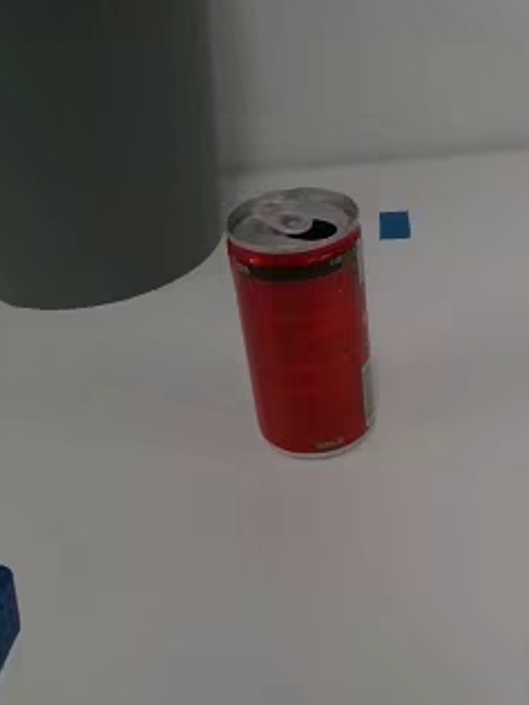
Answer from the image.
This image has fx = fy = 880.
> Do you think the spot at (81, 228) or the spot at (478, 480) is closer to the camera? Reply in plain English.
It looks like the spot at (478, 480) is nearer.
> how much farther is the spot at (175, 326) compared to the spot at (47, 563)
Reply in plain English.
The spot at (175, 326) is farther by 5 inches.
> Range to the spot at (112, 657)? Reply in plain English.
Maybe 12 inches.
